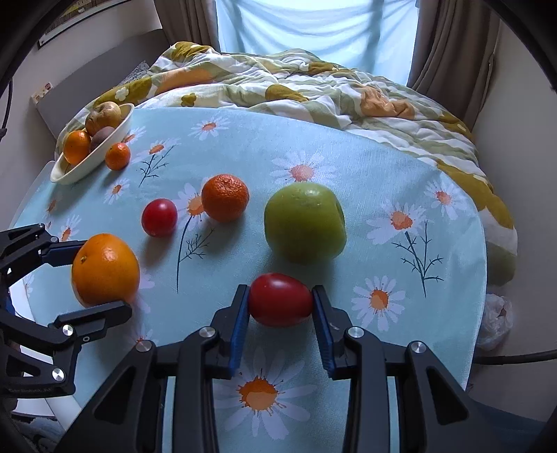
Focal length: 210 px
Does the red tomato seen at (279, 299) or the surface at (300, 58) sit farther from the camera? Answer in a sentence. The surface at (300, 58) sits farther back.
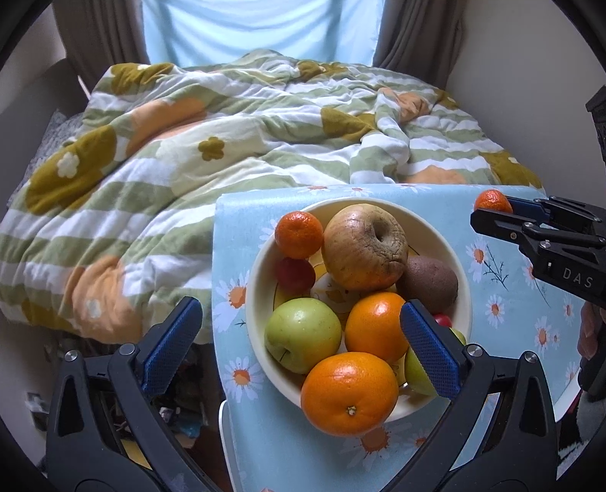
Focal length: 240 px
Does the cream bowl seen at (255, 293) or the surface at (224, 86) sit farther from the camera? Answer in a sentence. The surface at (224, 86) sits farther back.
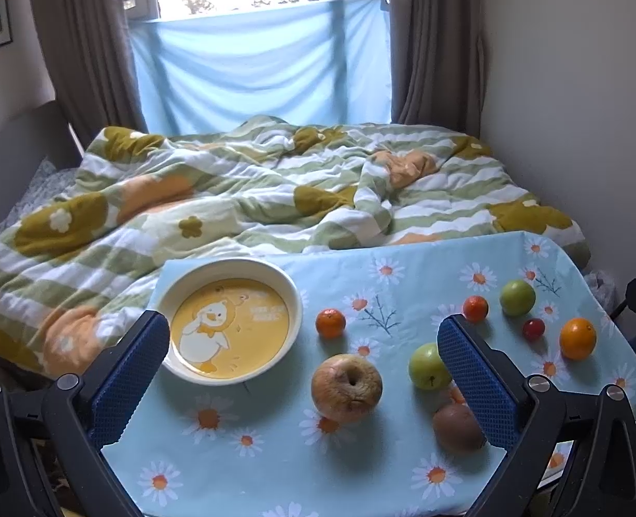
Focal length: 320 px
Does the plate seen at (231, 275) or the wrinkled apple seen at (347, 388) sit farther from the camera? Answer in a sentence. The plate sits farther back.
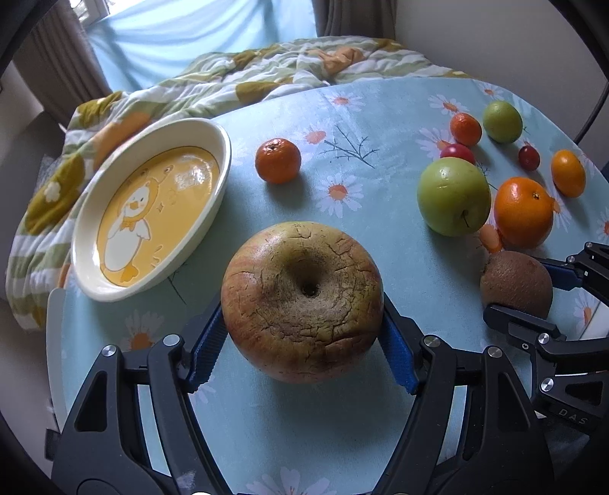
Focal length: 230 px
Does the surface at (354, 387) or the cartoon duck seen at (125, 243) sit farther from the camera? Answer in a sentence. The cartoon duck seen at (125, 243) sits farther back.
